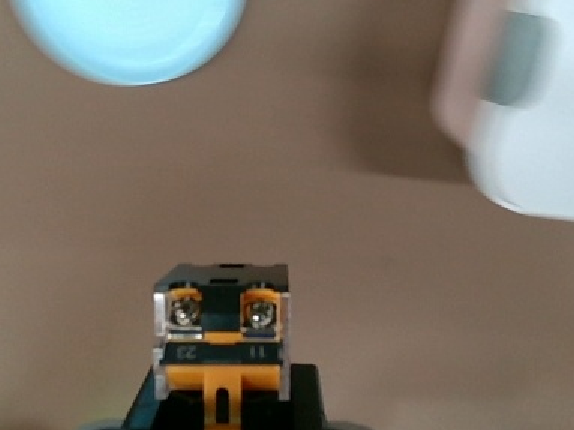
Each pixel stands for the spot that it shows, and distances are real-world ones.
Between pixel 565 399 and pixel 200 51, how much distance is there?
2.203ft

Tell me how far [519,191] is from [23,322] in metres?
0.503

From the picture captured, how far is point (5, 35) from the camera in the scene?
49.0 centimetres

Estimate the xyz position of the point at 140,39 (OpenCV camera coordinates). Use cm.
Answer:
(-13.1, -15.6, 50.8)

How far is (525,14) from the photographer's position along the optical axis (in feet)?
1.350

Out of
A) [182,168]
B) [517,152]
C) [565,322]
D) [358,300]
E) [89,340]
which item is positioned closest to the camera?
[517,152]

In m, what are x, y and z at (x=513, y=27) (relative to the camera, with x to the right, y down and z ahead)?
(0.162, -0.134, 0.416)

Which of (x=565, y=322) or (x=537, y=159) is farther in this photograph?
(x=565, y=322)

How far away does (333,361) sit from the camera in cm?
70.4

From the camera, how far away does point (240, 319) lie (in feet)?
0.415

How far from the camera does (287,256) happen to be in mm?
632

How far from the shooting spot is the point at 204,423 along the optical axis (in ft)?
0.417

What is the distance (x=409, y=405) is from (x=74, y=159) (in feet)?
1.682

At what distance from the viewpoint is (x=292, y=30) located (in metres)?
0.534

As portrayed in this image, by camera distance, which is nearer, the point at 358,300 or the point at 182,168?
the point at 182,168

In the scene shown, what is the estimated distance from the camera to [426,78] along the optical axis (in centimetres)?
57.7

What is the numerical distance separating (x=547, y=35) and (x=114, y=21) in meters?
0.351

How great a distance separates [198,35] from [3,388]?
444mm

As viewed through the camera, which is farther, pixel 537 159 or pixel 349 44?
pixel 349 44

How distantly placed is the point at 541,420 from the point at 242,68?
637mm

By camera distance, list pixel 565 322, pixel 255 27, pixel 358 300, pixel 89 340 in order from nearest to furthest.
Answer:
pixel 255 27, pixel 89 340, pixel 358 300, pixel 565 322

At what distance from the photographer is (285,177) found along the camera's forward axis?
59.3 centimetres

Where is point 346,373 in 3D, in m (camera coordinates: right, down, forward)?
(0.072, 0.193, 0.716)
